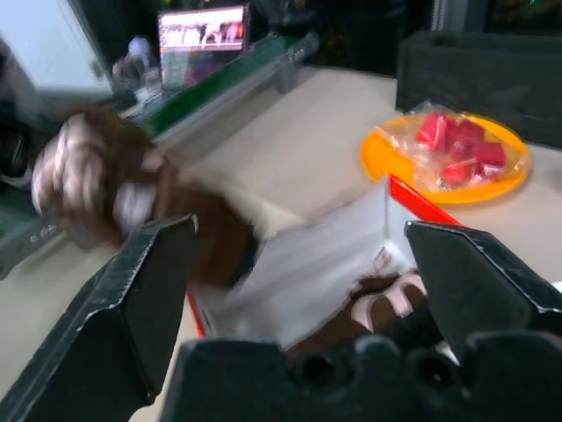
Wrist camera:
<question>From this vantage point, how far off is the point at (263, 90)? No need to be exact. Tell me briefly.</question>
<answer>Roughly 28 inches.</answer>
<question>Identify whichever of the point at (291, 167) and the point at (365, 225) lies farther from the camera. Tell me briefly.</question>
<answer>It's the point at (291, 167).</answer>
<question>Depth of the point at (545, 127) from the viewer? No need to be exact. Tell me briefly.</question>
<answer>15 inches or so.</answer>
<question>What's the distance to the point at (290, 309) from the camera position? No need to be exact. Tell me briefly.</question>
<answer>It's roughly 13 inches from the lens.</answer>
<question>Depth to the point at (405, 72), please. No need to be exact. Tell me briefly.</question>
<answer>It's about 20 inches away.</answer>
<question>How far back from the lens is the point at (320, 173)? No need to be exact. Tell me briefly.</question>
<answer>19 inches from the camera.</answer>
